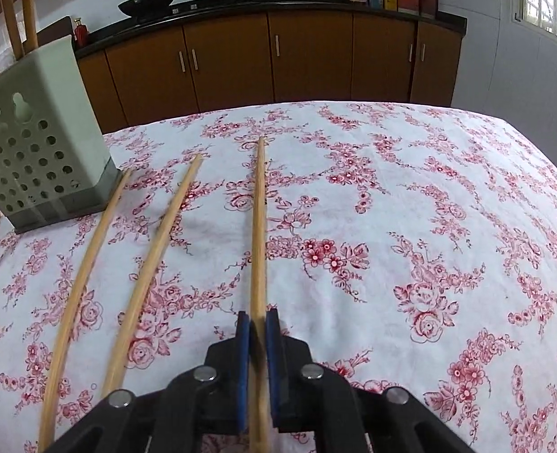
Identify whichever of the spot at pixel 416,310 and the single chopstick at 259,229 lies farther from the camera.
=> single chopstick at 259,229
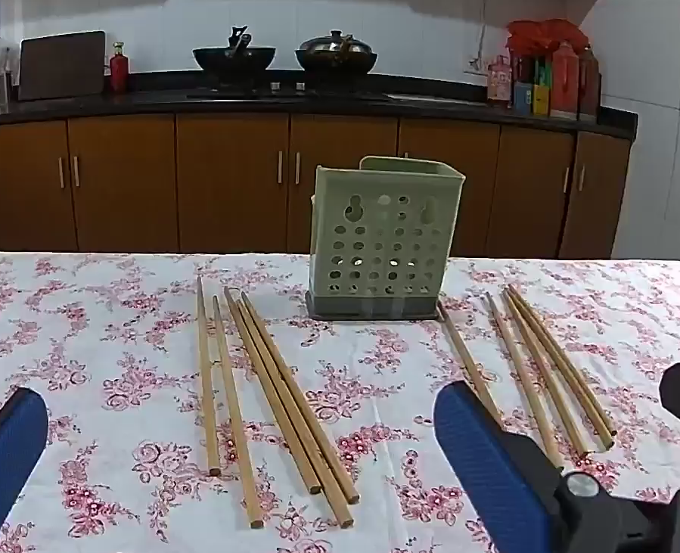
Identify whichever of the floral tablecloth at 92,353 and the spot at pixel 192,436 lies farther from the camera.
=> floral tablecloth at 92,353
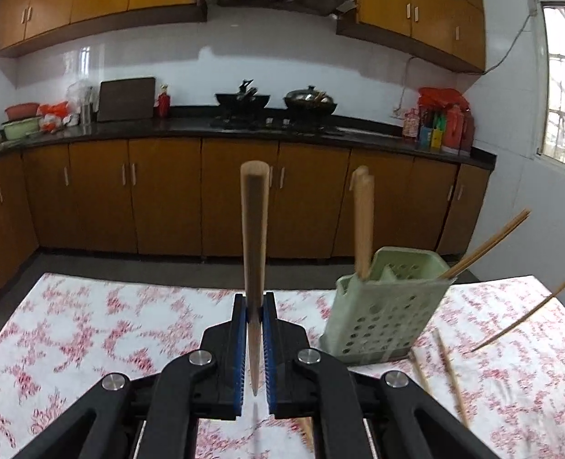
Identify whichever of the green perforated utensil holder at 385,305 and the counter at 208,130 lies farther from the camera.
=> counter
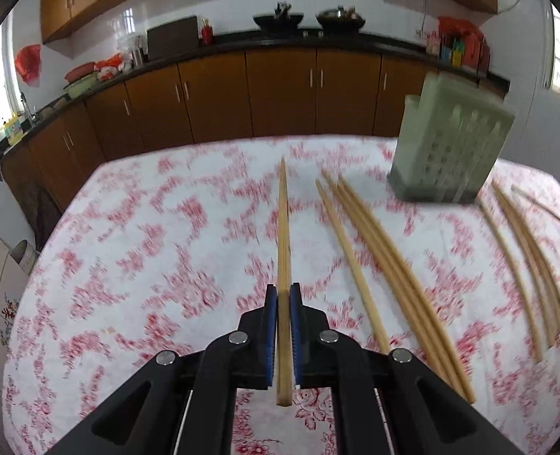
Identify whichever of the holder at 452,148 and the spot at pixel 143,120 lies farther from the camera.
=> spot at pixel 143,120
